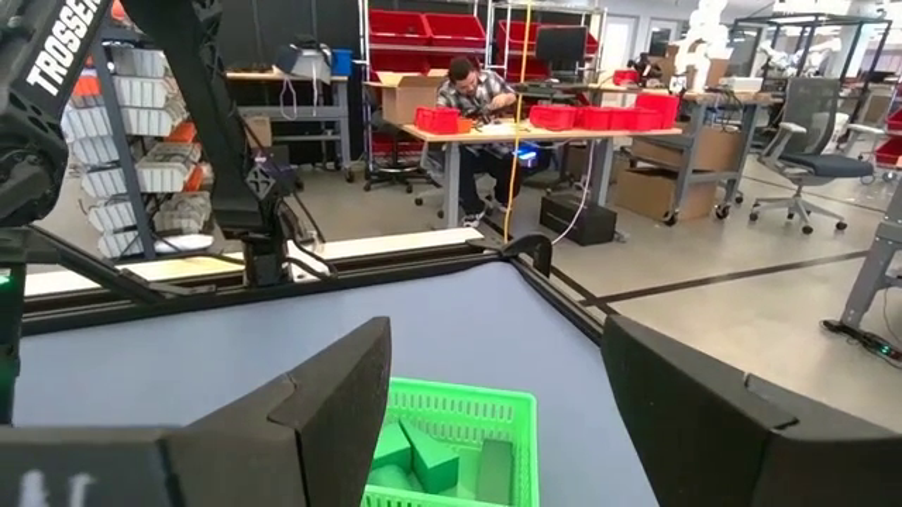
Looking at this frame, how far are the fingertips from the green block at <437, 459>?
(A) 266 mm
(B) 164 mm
A

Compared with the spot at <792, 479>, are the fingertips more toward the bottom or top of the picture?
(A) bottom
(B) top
B

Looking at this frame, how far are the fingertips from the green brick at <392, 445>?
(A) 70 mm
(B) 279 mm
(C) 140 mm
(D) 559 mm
B

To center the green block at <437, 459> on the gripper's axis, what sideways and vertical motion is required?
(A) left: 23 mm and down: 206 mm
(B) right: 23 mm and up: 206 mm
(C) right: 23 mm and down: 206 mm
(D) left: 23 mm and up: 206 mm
A

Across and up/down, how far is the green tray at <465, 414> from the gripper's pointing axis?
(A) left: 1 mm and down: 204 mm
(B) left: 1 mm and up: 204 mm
A

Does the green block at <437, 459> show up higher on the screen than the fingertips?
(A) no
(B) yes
A

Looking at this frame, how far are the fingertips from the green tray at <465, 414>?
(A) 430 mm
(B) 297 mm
B

